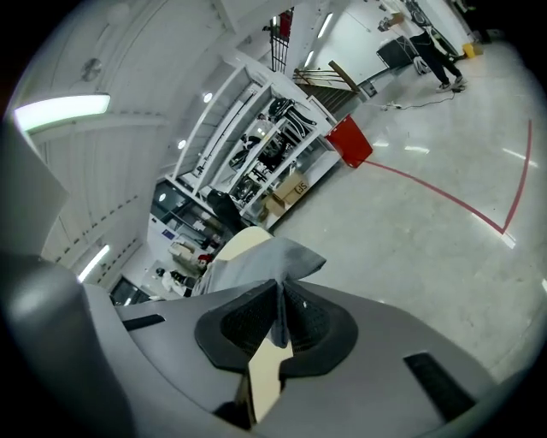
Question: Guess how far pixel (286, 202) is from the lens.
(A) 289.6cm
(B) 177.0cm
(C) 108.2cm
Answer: B

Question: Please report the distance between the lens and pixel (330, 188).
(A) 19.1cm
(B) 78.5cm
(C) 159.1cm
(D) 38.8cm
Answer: C

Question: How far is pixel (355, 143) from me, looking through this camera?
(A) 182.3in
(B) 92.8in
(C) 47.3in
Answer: C

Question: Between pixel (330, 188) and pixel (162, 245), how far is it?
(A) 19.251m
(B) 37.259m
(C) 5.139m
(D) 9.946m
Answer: C

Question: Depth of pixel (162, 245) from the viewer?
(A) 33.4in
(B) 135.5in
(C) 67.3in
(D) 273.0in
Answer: B

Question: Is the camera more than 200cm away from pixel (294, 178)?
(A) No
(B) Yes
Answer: A

